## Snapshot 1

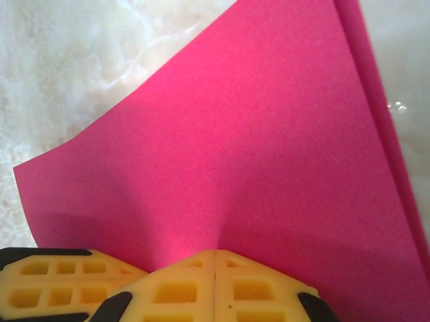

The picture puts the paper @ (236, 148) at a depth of seventy-seven millimetres.
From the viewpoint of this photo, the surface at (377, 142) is fifty-six millimetres away.
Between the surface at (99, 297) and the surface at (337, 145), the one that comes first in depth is the surface at (337, 145).
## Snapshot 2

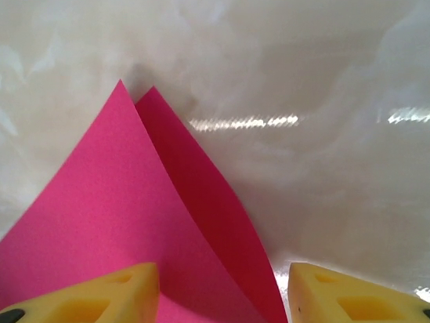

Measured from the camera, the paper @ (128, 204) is one hundred eleven millimetres away.
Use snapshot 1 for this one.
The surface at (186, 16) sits eighty-two millimetres from the camera.
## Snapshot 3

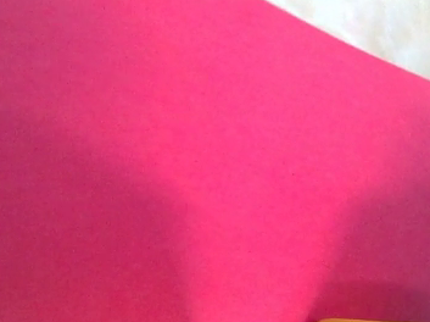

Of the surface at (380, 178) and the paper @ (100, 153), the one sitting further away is the surface at (380, 178).
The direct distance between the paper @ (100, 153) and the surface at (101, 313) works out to twenty-six millimetres.
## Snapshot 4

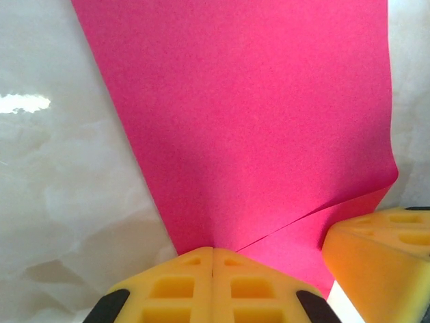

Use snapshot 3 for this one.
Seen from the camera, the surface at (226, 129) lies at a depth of ninety-five millimetres.
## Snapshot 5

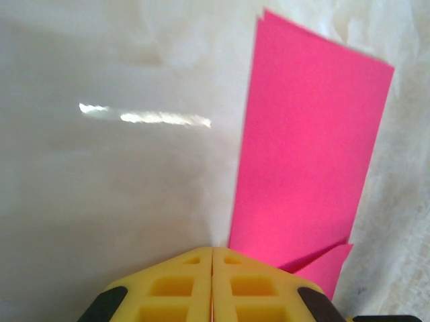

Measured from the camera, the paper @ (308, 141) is one hundred eleven millimetres away.
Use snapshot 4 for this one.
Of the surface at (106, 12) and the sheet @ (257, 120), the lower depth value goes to the surface at (106, 12).
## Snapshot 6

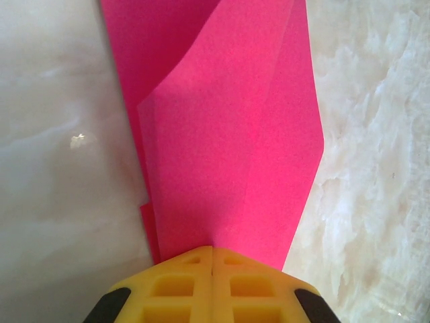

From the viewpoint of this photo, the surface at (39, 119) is sixty-two millimetres away.
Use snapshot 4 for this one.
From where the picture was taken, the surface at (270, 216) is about ninety-six millimetres away.
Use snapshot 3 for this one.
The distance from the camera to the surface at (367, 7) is one hundred twenty-seven millimetres.
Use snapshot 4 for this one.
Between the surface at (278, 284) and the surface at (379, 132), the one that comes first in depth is the surface at (278, 284).
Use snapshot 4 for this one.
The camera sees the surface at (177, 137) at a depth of seventy-seven millimetres.
